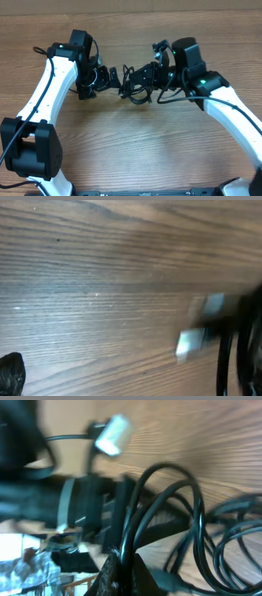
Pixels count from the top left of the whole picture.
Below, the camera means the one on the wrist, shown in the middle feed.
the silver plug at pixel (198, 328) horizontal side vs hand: right
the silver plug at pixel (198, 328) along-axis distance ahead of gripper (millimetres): 167
